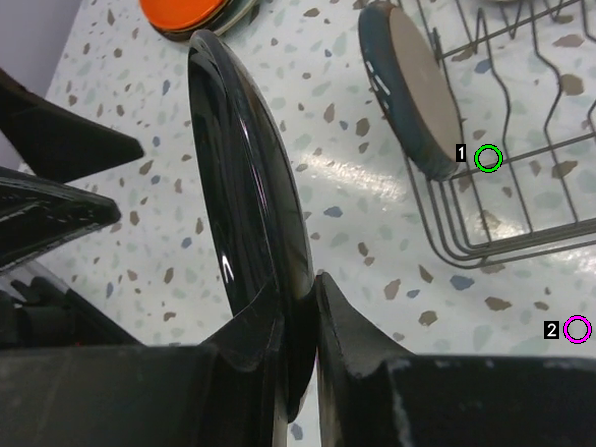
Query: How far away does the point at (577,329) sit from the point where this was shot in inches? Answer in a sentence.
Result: It's about 11.6 inches away.
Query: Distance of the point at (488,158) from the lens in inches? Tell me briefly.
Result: Roughly 13.4 inches.
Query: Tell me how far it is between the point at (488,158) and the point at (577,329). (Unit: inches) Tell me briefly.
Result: About 6.0 inches.
